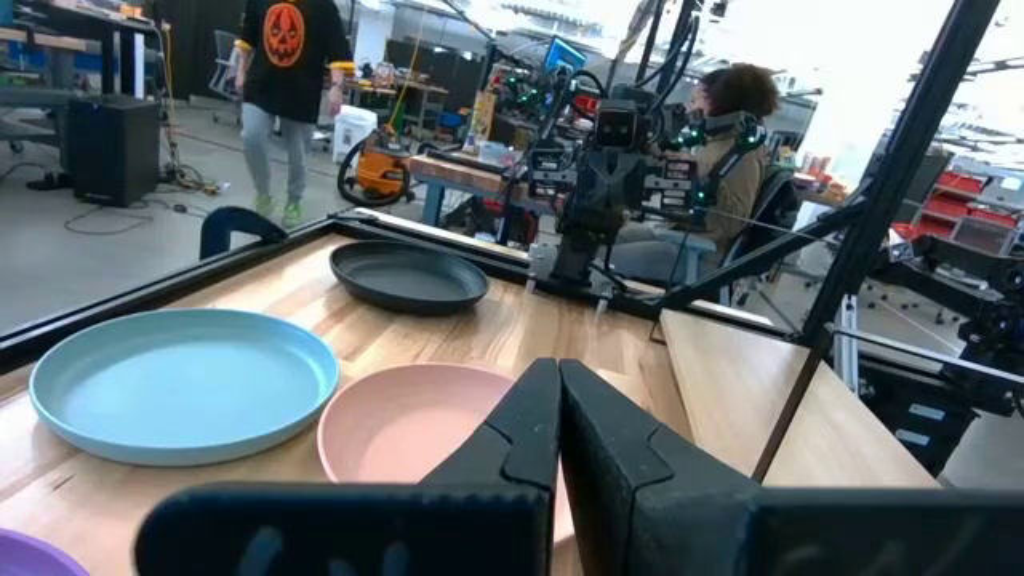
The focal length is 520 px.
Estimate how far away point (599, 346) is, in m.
0.619
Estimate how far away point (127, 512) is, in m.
0.276
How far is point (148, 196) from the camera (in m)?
2.939
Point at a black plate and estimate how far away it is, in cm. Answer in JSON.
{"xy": [410, 279], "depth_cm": 66.6}
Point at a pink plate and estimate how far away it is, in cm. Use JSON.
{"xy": [407, 413], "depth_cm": 41.5}
